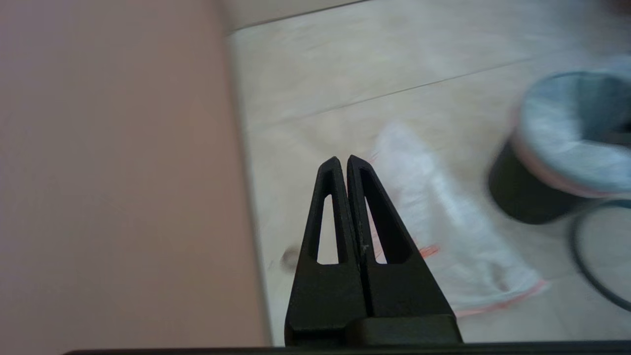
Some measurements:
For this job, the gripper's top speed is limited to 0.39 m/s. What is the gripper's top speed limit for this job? The gripper's top speed is limited to 0.39 m/s.
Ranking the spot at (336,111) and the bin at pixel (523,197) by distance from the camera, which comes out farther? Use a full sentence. As for the spot at (336,111) and the bin at pixel (523,197), the farther away is the spot at (336,111).
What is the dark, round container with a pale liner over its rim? A lined bin
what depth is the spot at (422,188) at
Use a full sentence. The camera is separated from the spot at (422,188) by 67.1 centimetres.
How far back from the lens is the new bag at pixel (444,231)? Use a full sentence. In camera coordinates, the new bag at pixel (444,231) has a depth of 64.5 centimetres.
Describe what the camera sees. A black gripper with two closed fingers points out over a pale tiled floor. A white plastic bag with reddish edging lies flat on the tiles, with a dark lined bin to its right. A plain pinkish-brown surface fills the left side, and the background is blurry.
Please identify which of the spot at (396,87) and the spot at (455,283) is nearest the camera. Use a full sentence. Checking the spot at (396,87) against the spot at (455,283), the one with less depth is the spot at (455,283).
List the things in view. In view are a black gripper, a white plastic bag, a dark bin with a liner, a dark cable or hose, a small brownish round item, a pinkish-brown surface and a tiled floor.
